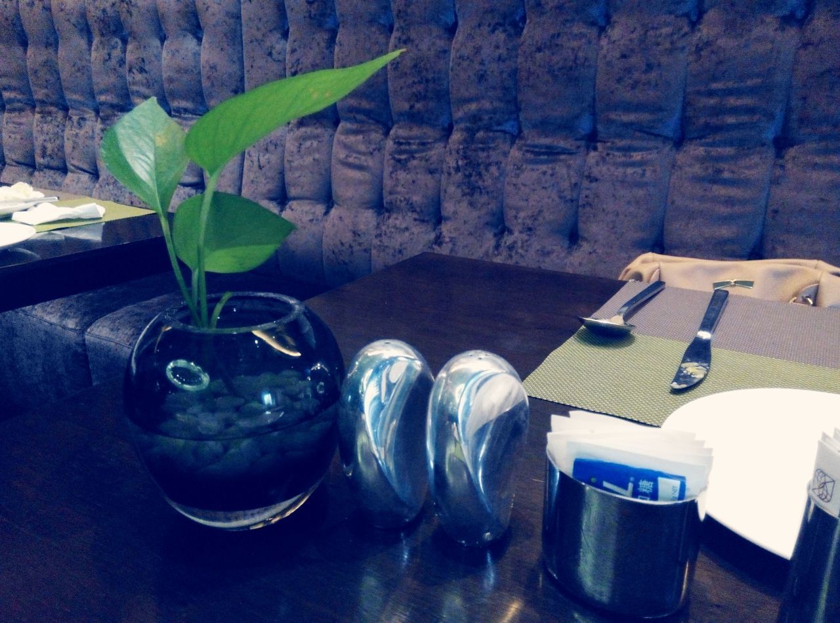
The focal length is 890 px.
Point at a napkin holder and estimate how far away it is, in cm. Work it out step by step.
Pixel: (618, 547)
Opposite edges: (543, 511), (690, 580)
Apparent size = √((690 − 543)² + (580 − 511)²) = 162 px
Actual size ≈ 6.8 cm
Depth = focal length × actual size ÷ apparent size = 890 × 6.8 ÷ 162 = 37.4 cm
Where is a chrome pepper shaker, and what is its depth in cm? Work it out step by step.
Pixel: (476, 445)
Opposite edges: (470, 544), (480, 350)
Apparent size = √((480 − 470)² + (544 − 350)²) = 194 px
Actual size ≈ 8.9 cm
Depth = focal length × actual size ÷ apparent size = 890 × 8.9 ÷ 194 = 40.8 cm
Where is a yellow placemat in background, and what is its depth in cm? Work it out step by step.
Pixel: (108, 214)
Opposite edges: (35, 225), (152, 210)
Apparent size = √((152 − 35)² + (225 − 210)²) = 118 px
Actual size ≈ 16.6 cm
Depth = focal length × actual size ÷ apparent size = 890 × 16.6 ÷ 118 = 125.2 cm
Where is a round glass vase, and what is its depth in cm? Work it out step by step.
Pixel: (236, 409)
Opposite edges: (210, 524), (261, 294)
Apparent size = √((261 − 210)² + (524 − 294)²) = 236 px
Actual size ≈ 10.9 cm
Depth = focal length × actual size ÷ apparent size = 890 × 10.9 ÷ 236 = 41.1 cm
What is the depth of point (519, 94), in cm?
121.5
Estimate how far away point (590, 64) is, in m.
1.132
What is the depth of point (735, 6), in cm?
101.0
